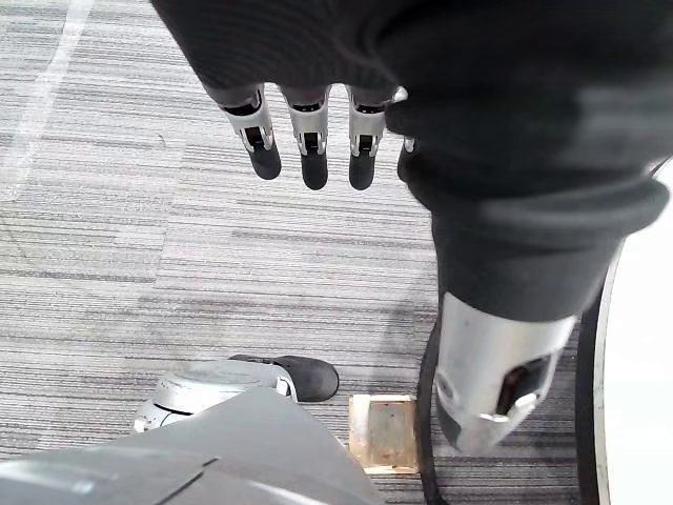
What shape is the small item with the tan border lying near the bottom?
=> Roughly rectangular
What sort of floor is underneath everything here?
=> It is a grey carpeted floor with a streaky, striped pattern.
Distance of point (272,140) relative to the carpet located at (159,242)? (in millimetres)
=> 528 millimetres
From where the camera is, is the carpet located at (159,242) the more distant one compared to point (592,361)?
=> yes
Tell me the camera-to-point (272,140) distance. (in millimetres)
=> 160 millimetres
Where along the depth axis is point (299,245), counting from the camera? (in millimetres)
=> 603 millimetres
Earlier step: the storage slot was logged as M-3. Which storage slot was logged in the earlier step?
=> The storage slot was logged as M-3.
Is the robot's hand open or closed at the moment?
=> The hand is open, with its fingers extended and not gripping anything.
